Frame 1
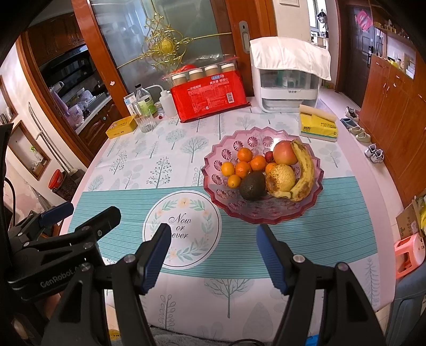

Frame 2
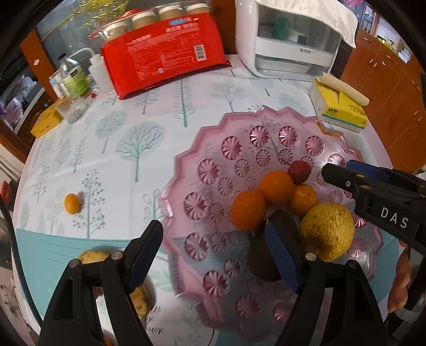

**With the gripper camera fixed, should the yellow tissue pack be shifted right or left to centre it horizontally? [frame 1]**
Left.

